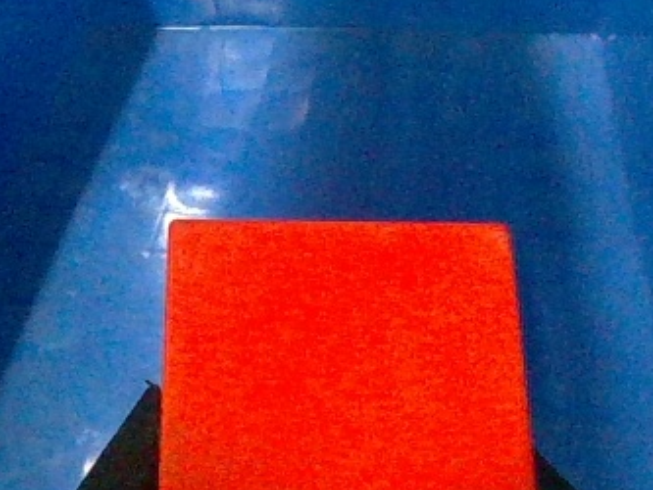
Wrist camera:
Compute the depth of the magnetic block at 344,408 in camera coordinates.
Approx. 7.6 centimeters
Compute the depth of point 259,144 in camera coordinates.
Approx. 41.4 centimeters
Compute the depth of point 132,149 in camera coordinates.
Approx. 41.5 centimeters
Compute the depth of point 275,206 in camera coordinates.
Approx. 38.5 centimeters
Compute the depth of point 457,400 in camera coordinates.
Approx. 7.7 centimeters
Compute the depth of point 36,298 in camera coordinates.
Approx. 34.9 centimeters
